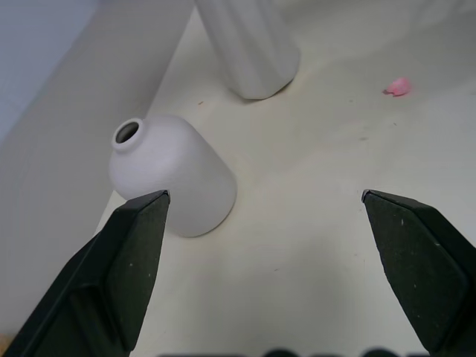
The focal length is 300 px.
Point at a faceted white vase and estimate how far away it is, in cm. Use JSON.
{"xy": [159, 154], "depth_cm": 19.1}
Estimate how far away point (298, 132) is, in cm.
26.1
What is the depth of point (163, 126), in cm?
19.8
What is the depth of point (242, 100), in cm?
31.8
